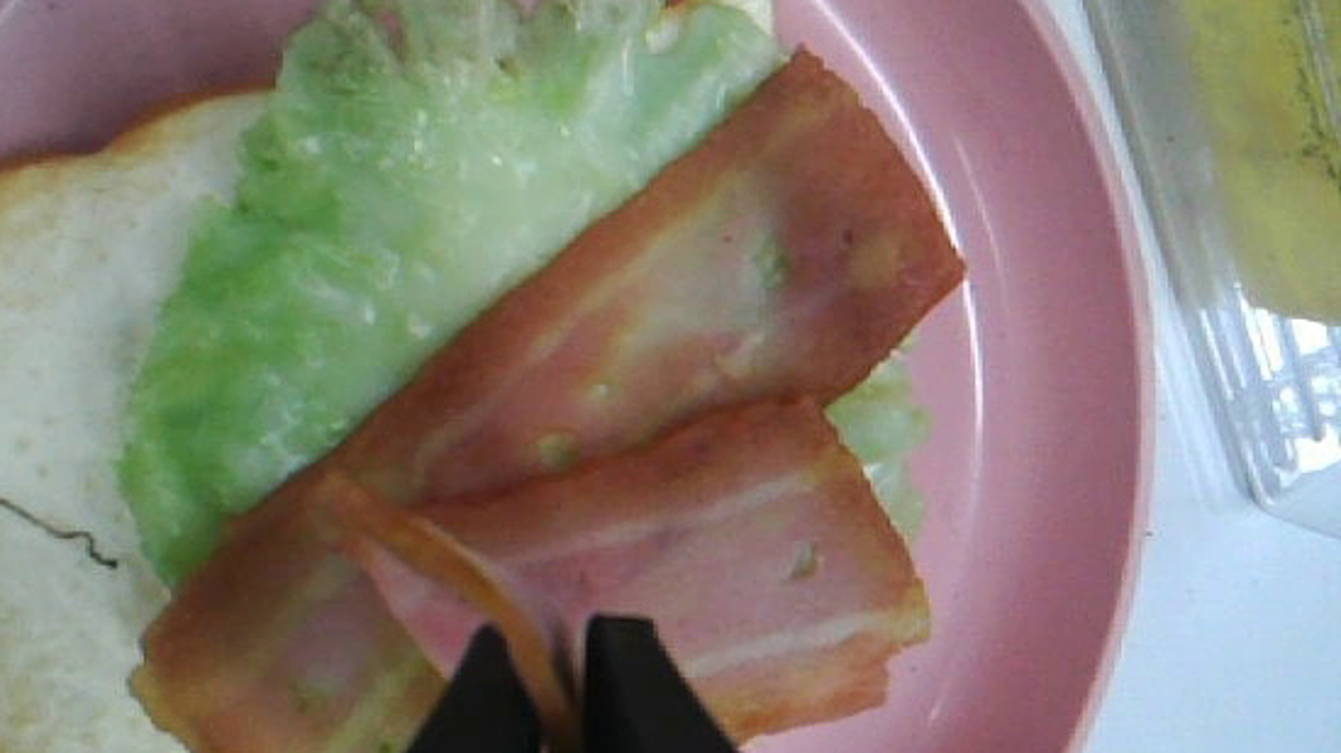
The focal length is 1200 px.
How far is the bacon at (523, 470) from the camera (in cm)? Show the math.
Physical size ≈ 12.5 cm
Edge pixels: (195, 751), (896, 152)
Apparent size = √((896 - 195)² + (751 - 152)²) = 922 px
Distance = focal length · physical size / apparent size = 1200 · 12.5 / 922 = 16.3 cm
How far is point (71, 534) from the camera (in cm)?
14.7
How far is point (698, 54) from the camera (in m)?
0.169
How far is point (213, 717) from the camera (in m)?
0.149
